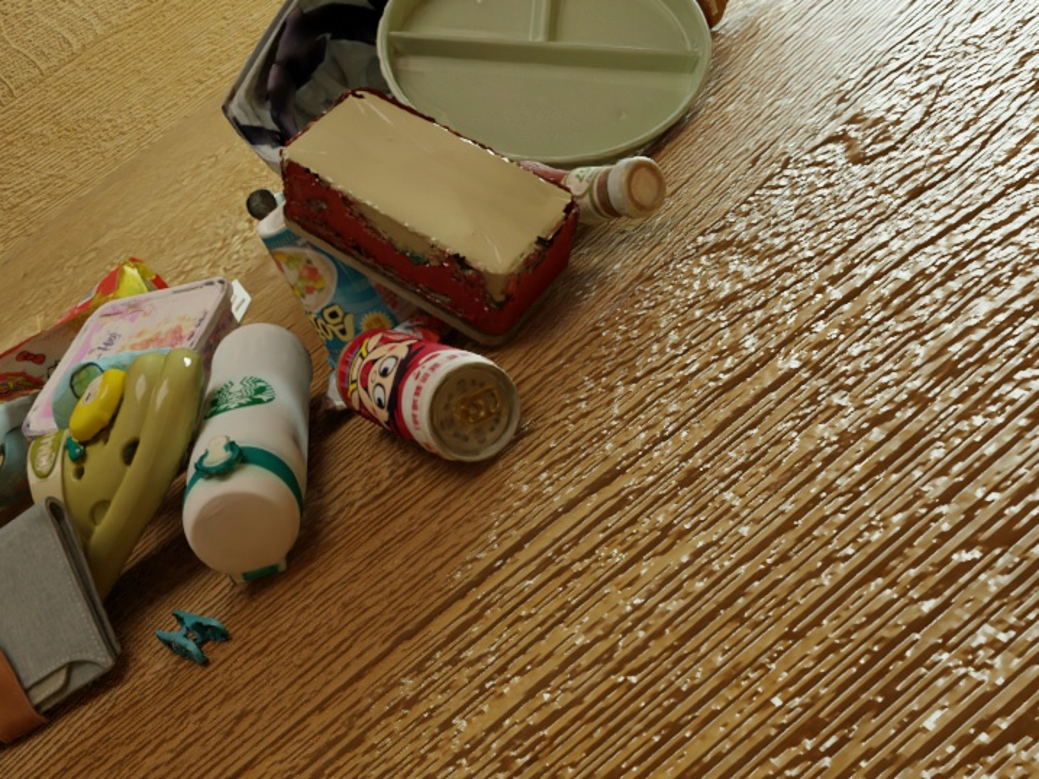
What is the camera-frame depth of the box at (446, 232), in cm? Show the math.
Edges: (300, 134), (552, 282)
True size across the line of sight ≈ 17.0 cm
Size in pixels = √((552 - 300)² + (282 - 134)²) = 292 px
Focal length ≈ 1330 px
Depth = focal length · true size / size in pixels = 1330 · 17.0 / 292 = 77.4 cm
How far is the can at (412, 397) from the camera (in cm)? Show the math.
Edges: (339, 357), (516, 433)
True size across the line of sight ≈ 10.1 cm
Size in pixels = √((516 - 339)² + (433 - 357)²) = 193 px
Depth = focal length · true size / size in pixels = 1330 · 10.1 / 193 = 69.6 cm
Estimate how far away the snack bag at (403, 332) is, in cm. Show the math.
Edges: (327, 407), (441, 323)
True size across the line of sight ≈ 8.7 cm
Size in pixels = √((441 - 327)² + (407 - 323)²) = 142 px
Depth = focal length · true size / size in pixels = 1330 · 8.7 / 142 = 81.5 cm
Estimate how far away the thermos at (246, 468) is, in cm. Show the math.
Edges: (267, 322), (235, 581)
True size across the line of sight ≈ 15.0 cm
Size in pixels = √((267 - 235)² + (581 - 322)²) = 261 px
Depth = focal length · true size / size in pixels = 1330 · 15.0 / 261 = 76.4 cm
